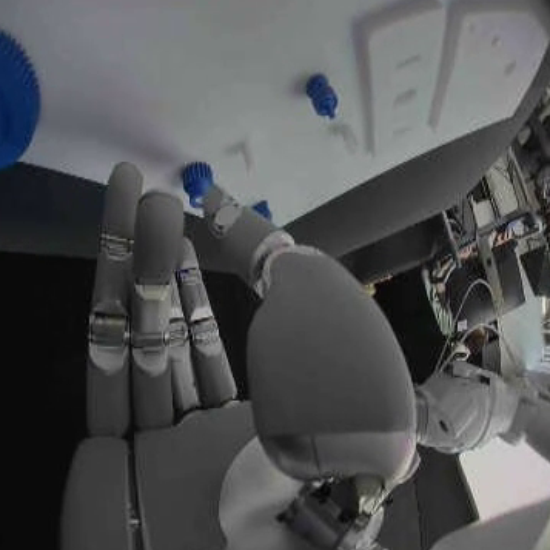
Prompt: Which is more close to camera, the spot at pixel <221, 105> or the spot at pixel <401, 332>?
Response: the spot at pixel <221, 105>

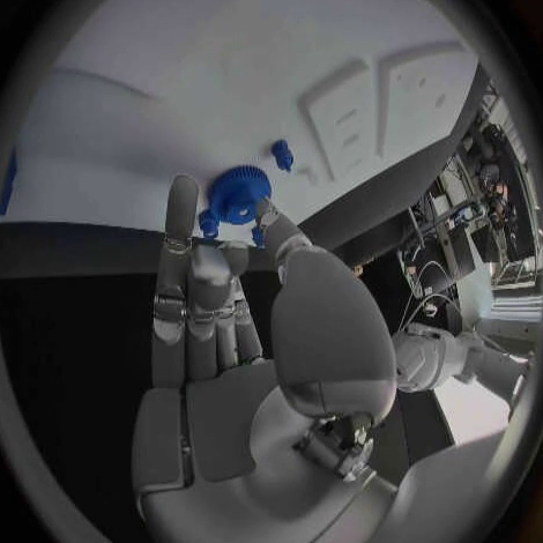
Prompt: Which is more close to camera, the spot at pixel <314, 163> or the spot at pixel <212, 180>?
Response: the spot at pixel <212, 180>

